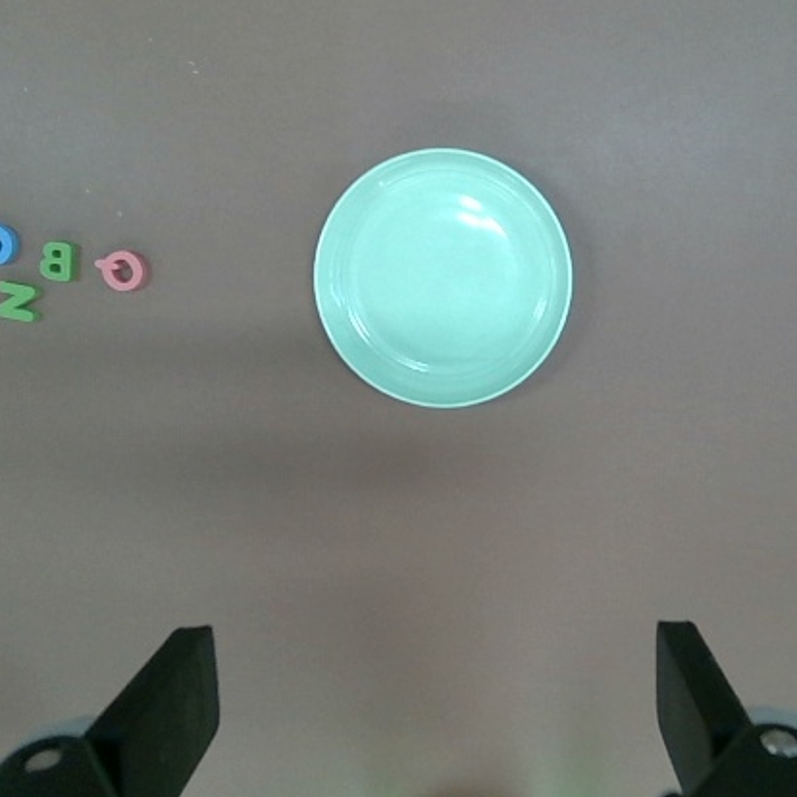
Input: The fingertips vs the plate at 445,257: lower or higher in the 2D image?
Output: lower
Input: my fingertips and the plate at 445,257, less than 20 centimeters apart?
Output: no
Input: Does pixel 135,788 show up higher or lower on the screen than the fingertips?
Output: lower
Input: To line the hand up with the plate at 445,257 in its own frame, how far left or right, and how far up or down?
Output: 1.7 centimeters to the left, 9.5 centimeters up
